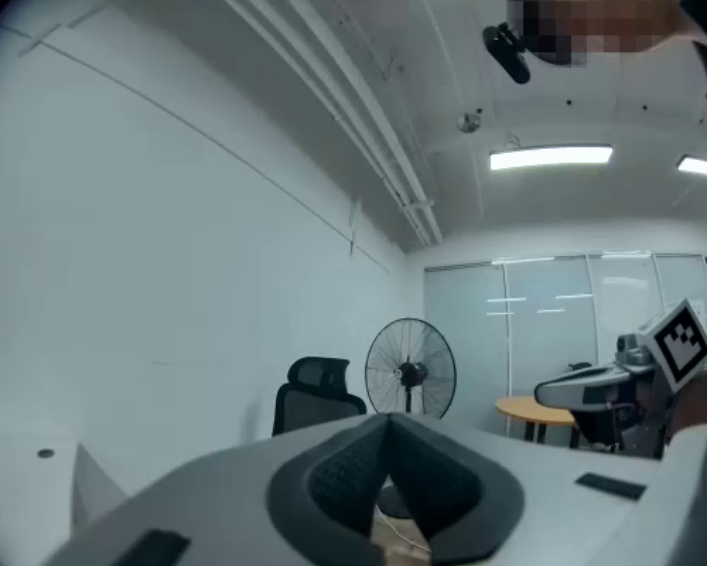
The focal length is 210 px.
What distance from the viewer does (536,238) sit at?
2.242 metres

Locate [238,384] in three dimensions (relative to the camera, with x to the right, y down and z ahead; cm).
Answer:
(-59.2, 48.6, 94.9)

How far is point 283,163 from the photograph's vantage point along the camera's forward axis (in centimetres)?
136.1

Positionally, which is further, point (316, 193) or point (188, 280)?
point (316, 193)

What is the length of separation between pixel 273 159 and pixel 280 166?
0.221 ft

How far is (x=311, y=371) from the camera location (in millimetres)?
965

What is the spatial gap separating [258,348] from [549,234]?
11.399ft

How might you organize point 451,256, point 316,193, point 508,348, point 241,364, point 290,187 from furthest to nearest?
point 451,256 > point 508,348 > point 316,193 > point 290,187 > point 241,364

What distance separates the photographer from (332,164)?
6.050 feet

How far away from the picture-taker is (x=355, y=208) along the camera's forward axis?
208.2cm

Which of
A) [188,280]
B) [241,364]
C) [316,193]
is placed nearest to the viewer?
[188,280]

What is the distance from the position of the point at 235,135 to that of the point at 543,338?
3.344 m

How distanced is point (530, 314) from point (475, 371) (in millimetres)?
990

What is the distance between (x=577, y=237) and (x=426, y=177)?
2225 millimetres

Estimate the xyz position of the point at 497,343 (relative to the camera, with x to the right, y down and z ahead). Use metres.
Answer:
(1.722, 0.702, 2.140)

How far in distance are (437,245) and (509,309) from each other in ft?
4.455

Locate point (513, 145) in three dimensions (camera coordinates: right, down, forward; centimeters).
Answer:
(168.1, -159.9, 177.0)

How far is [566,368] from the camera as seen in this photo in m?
1.589

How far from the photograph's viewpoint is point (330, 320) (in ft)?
5.264

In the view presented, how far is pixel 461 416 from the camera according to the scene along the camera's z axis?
6.705 ft

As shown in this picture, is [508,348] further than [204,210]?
Yes

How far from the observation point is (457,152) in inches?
95.47

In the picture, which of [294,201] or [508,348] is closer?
[294,201]
